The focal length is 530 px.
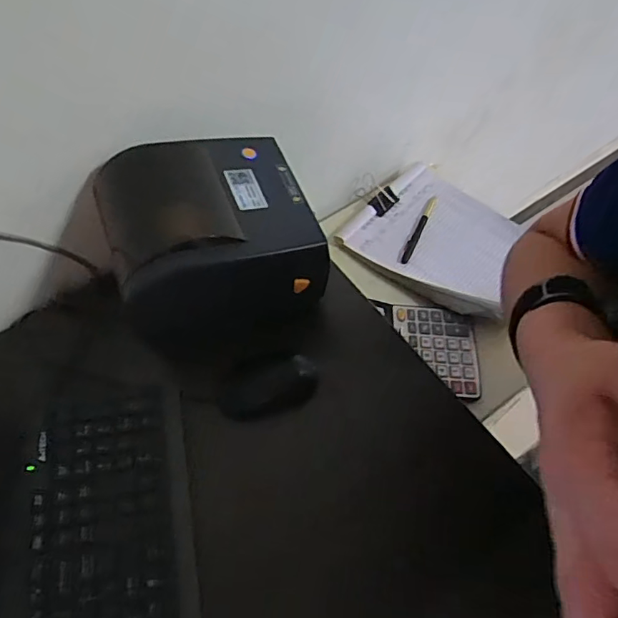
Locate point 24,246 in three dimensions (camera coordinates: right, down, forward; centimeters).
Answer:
(-30.8, -6.8, 57.5)

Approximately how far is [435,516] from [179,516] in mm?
253

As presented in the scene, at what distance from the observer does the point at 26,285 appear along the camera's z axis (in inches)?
23.51

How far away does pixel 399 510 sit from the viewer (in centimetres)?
54.1

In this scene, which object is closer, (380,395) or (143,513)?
(143,513)

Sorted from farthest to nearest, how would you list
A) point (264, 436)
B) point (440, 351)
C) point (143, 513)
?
point (440, 351) > point (264, 436) > point (143, 513)

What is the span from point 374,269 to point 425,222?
0.123m

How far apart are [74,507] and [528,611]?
42.7cm

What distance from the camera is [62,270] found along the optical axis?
616 millimetres

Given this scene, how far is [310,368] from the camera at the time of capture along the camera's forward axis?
0.592 m

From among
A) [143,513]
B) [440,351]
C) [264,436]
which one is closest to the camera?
[143,513]

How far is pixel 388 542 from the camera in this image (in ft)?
1.741

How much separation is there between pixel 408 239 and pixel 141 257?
437 mm

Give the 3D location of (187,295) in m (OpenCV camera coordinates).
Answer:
(-0.136, -0.015, 0.593)

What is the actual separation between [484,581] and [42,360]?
520 millimetres

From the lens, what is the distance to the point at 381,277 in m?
0.805

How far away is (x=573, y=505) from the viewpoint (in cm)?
17.6

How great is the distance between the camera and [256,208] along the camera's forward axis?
0.531 m

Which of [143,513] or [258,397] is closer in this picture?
[143,513]

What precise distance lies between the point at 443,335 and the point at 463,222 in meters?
0.205

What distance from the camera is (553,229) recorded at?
39.7 centimetres

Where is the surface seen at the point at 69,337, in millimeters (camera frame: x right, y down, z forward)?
(-278, 33, 616)
